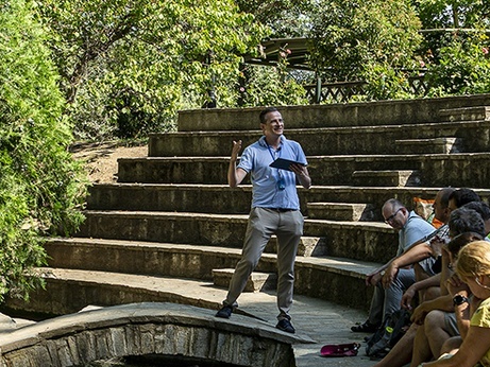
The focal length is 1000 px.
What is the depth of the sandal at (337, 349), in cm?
801.6
